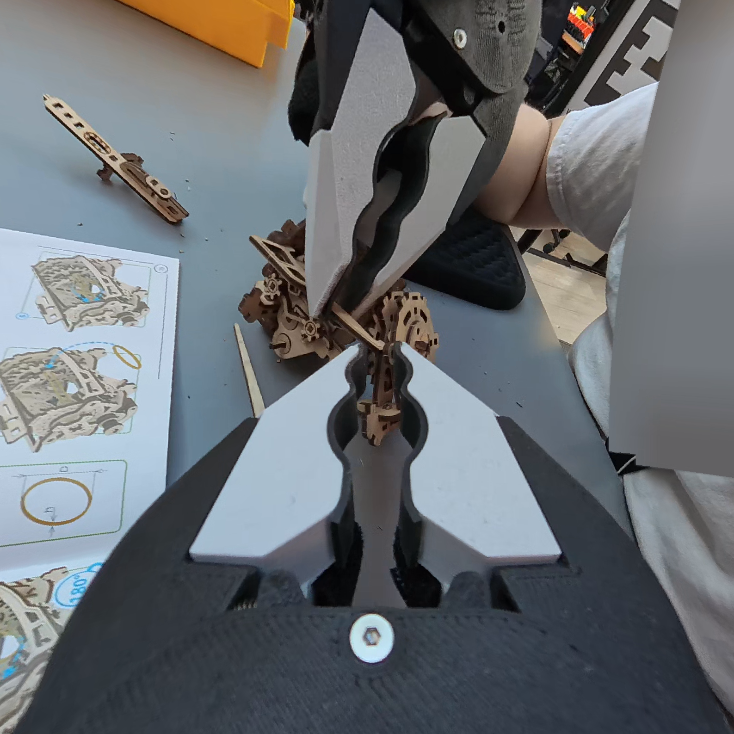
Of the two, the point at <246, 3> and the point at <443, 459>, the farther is the point at <246, 3>.
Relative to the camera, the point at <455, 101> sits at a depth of 16 cm.
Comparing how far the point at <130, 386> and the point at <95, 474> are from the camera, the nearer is the point at <95, 474>.
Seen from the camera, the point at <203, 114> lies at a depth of 31 cm.
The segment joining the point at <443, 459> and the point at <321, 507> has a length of 3 cm.
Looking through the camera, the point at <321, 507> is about 7 cm away.
